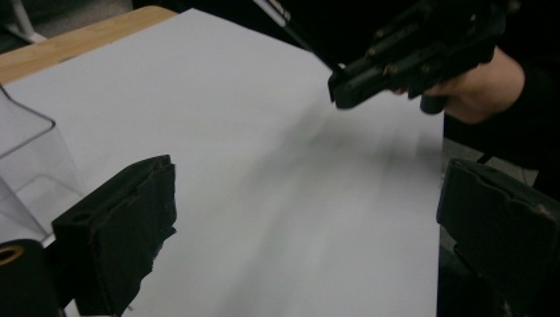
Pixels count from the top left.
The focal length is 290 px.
how about the spot at pixel x=148, y=287, is it farther than 20 in from the camera
(A) Yes
(B) No
B

Need depth of the spot at pixel x=420, y=231 from the camera.
(A) 11.5 in
(B) 7.1 in
(C) 4.4 in
A

Say the depth of the spot at pixel x=90, y=296.
(A) 2.4 in
(B) 5.1 in
A

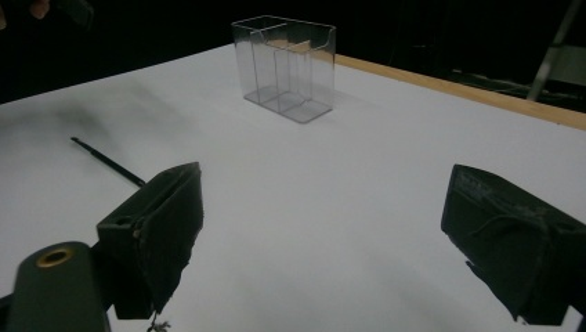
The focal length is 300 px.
how about the spot at pixel x=397, y=289, is it farther than 15 in from the camera
(A) Yes
(B) No
B

Need depth of the spot at pixel x=111, y=123 from the camera.
(A) 15.7 in
(B) 22.1 in
A

Say the depth of the spot at pixel x=561, y=226.
(A) 9.5 in
(B) 2.4 in
(C) 4.8 in
B

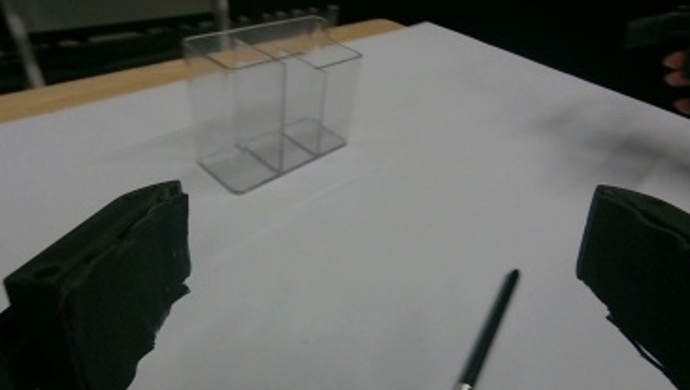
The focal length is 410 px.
how about the spot at pixel x=672, y=146, is it farther than 8 in from the camera
(A) No
(B) Yes
B

Need depth of the spot at pixel x=523, y=300 from the camera.
(A) 20.9 in
(B) 5.2 in
(C) 2.6 in
(D) 10.5 in
D

Say the depth of the spot at pixel x=357, y=55.
(A) 2.1 in
(B) 7.1 in
(C) 3.8 in
(D) 13.1 in
D

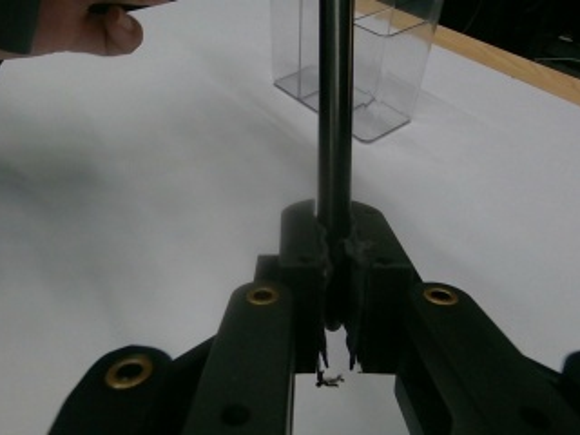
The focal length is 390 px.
how about the spot at pixel x=84, y=247, is it farther than 6.3 in from the camera
(A) No
(B) Yes
B

Need depth of the spot at pixel x=198, y=339 from the camera.
(A) 5.5 in
(B) 11.7 in
(C) 17.2 in
(D) 8.0 in
D

Say the depth of the spot at pixel x=28, y=124.
(A) 19.3 in
(B) 13.1 in
B

